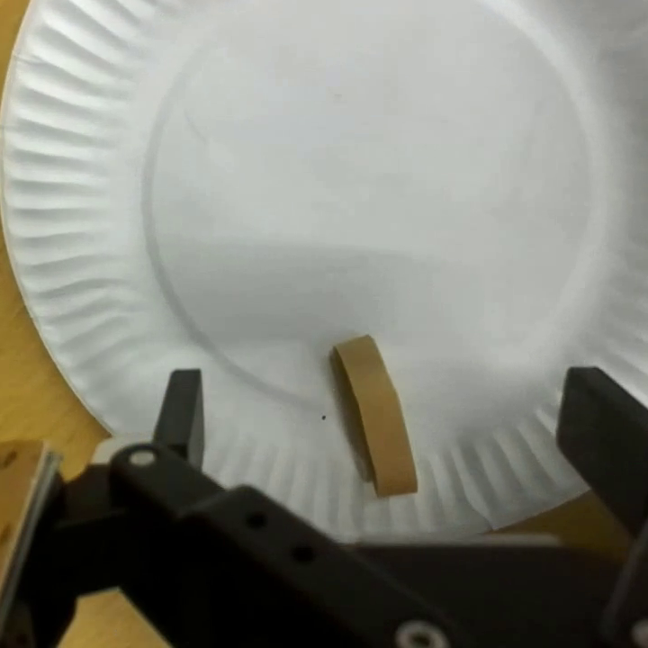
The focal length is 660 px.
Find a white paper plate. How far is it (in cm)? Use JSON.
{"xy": [367, 162], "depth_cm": 19.9}
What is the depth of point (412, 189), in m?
0.200
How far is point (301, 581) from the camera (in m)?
0.077
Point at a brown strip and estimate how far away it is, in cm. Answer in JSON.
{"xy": [378, 414], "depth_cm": 21.5}
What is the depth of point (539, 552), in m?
0.091
